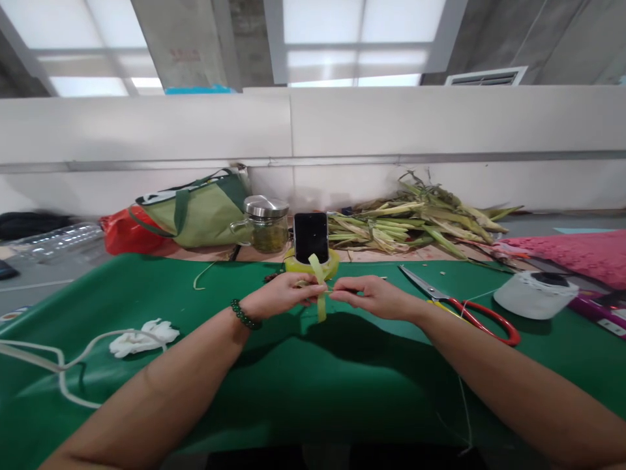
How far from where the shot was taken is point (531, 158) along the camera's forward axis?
0.716m

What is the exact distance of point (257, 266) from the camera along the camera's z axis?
0.471 m

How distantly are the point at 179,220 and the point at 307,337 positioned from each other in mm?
407

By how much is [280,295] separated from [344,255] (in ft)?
1.029

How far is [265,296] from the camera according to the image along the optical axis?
0.825ft

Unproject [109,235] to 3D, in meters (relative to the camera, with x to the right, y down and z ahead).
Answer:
(-0.526, 0.001, 0.481)

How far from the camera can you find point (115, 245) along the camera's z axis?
500mm

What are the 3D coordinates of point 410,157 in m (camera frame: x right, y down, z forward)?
(0.302, -0.320, 0.667)

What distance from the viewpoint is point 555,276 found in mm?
352

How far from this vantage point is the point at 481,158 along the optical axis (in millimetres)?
700

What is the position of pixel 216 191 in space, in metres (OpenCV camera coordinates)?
(-0.231, -0.136, 0.467)

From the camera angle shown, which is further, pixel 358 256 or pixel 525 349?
pixel 358 256

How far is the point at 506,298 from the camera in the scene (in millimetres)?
389

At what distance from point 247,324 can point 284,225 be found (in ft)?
1.075

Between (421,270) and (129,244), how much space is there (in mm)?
761

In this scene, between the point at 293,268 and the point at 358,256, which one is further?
the point at 358,256

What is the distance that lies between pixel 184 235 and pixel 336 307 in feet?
1.417

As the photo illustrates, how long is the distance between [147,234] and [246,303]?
55.0 cm

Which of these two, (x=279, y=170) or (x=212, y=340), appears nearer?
(x=212, y=340)

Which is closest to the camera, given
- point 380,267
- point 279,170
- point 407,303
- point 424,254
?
point 407,303

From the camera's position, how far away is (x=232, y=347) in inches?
9.25

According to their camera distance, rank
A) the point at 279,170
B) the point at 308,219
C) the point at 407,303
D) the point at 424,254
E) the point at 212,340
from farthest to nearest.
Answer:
1. the point at 279,170
2. the point at 424,254
3. the point at 308,219
4. the point at 407,303
5. the point at 212,340

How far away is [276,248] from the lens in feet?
1.732
